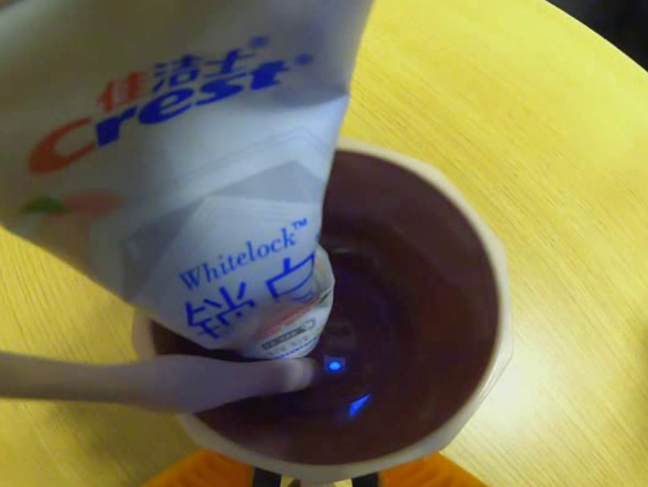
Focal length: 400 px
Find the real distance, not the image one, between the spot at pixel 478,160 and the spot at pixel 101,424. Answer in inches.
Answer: 10.5
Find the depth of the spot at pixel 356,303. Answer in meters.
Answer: 0.134
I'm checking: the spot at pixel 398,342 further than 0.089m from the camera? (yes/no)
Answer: Yes.
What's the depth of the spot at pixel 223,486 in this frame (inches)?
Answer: 3.2
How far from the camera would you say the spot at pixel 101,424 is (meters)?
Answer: 0.151
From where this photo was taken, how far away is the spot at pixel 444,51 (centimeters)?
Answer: 25.6
